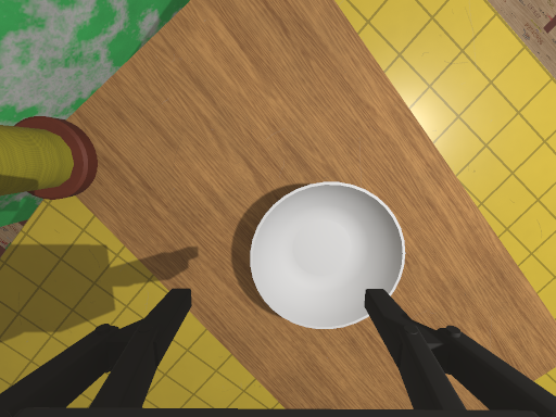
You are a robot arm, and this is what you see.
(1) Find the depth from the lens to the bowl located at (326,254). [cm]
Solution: 34.4 centimeters
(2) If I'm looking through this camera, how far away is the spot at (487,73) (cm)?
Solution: 31.1 centimeters
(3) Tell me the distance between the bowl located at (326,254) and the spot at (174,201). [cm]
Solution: 19.5 centimeters
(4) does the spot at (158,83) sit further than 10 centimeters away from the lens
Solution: yep
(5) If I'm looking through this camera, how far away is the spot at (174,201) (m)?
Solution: 0.332 meters
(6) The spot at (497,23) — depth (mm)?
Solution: 302 millimeters
